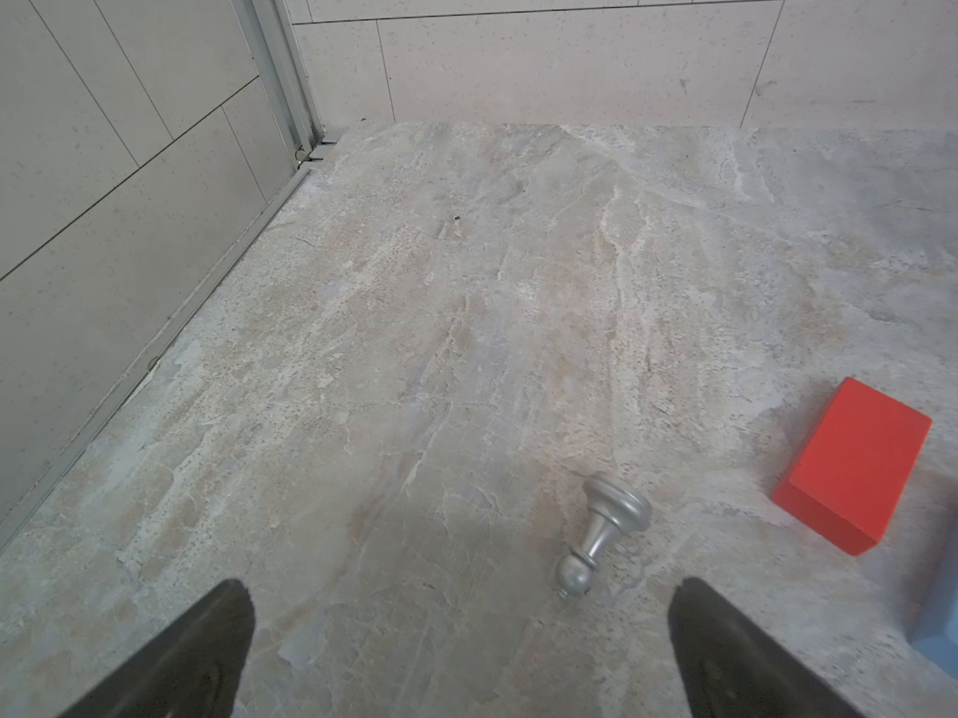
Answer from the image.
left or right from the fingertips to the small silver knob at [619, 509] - right
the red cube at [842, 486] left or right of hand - right
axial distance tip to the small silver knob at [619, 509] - 4.5 centimetres
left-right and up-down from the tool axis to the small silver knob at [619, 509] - right: 5.2 centimetres, down: 2.5 centimetres
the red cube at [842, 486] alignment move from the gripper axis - right: 12.9 centimetres, down: 2.1 centimetres
